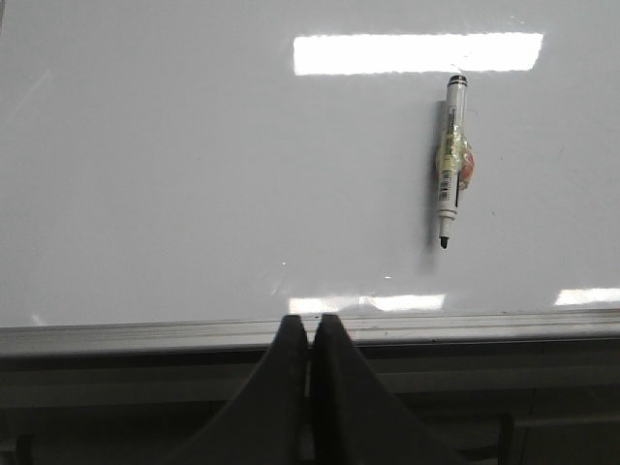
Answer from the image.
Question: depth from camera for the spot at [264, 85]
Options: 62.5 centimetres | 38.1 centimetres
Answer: 38.1 centimetres

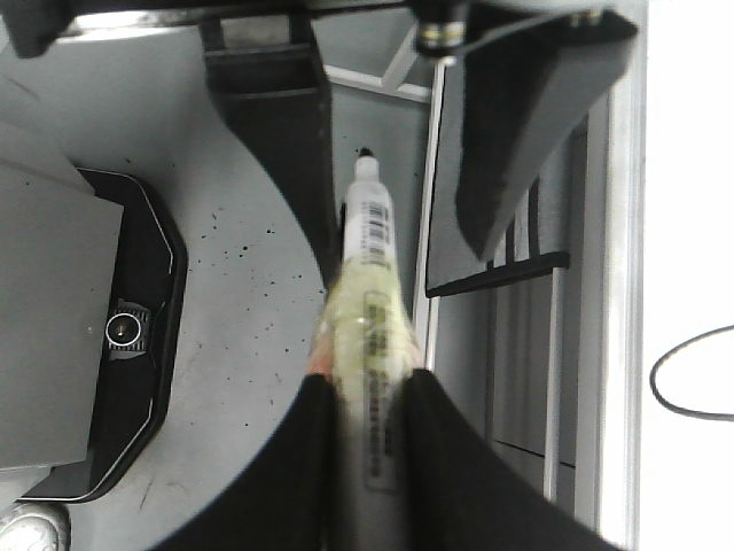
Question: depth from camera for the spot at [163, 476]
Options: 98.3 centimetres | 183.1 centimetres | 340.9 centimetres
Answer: 98.3 centimetres

